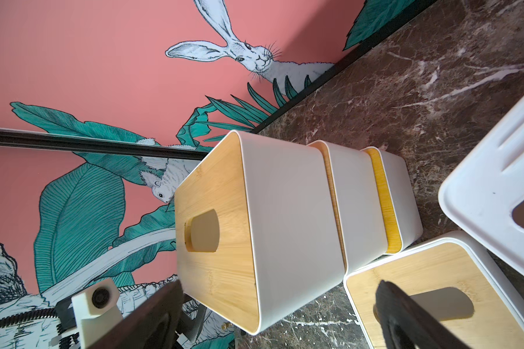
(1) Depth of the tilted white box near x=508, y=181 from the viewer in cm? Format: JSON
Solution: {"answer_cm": 17.3}
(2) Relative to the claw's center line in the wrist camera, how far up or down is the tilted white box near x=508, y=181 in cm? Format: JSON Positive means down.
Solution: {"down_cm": -0.9}
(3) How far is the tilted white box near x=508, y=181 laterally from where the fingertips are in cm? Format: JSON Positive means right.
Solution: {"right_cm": 20.4}
